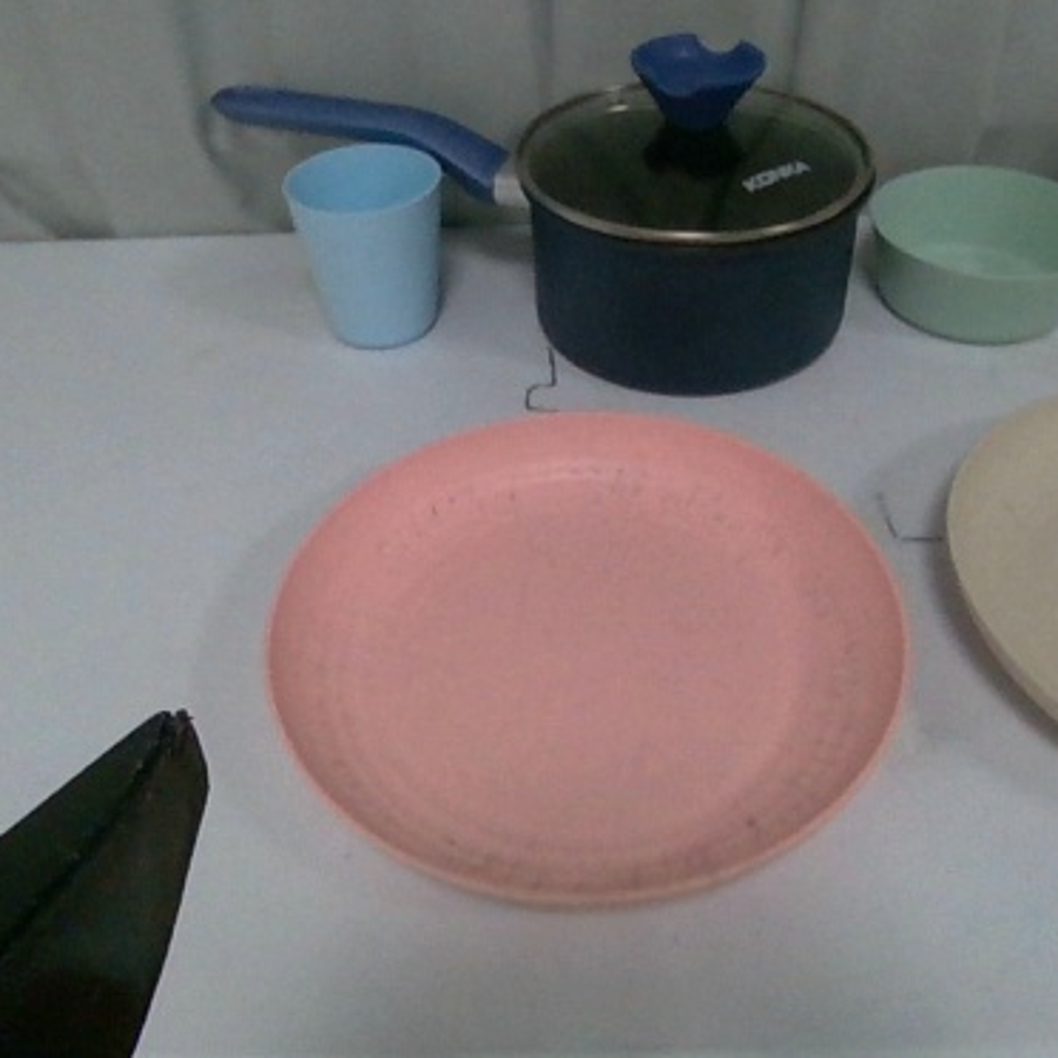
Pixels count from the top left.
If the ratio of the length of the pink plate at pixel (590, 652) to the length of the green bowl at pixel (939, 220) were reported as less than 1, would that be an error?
yes
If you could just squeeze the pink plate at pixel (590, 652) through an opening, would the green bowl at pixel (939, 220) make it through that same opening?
yes
